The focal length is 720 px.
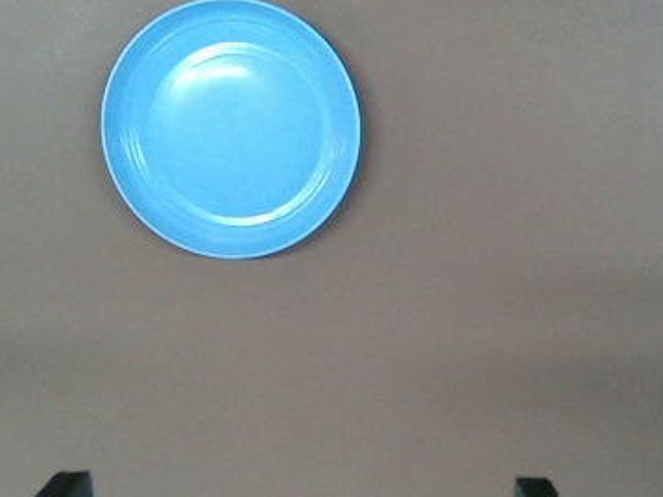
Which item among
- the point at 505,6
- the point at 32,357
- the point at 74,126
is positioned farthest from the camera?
the point at 32,357

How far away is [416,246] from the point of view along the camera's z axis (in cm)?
57.8

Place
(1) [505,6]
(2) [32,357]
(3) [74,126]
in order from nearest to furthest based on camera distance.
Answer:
(1) [505,6], (3) [74,126], (2) [32,357]

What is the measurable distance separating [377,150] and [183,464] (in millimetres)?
316

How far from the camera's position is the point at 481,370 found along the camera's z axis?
1.952 ft

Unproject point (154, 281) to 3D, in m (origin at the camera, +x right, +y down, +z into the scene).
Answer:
(-0.146, 0.027, 0.595)

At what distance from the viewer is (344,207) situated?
1.888 feet

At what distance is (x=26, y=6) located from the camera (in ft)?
1.83

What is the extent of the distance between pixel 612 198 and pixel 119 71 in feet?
1.30

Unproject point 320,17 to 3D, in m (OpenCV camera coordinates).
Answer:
(-0.008, -0.179, 0.549)

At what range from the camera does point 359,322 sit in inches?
23.33

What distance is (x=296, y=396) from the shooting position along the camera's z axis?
60.7cm

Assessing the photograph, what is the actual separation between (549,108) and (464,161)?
0.256 ft

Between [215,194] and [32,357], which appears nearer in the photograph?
[215,194]

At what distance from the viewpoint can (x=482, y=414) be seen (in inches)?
23.71

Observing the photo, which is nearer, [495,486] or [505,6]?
[505,6]

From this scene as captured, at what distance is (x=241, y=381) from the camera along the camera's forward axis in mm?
607

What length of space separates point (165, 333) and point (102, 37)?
0.24 m

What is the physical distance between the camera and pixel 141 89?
0.56m

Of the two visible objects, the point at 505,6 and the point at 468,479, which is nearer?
the point at 505,6

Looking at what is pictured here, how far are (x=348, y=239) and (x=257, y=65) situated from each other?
0.505ft

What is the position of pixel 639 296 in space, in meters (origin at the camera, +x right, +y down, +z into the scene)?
(0.253, 0.039, 0.577)

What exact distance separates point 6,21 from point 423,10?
0.33 metres
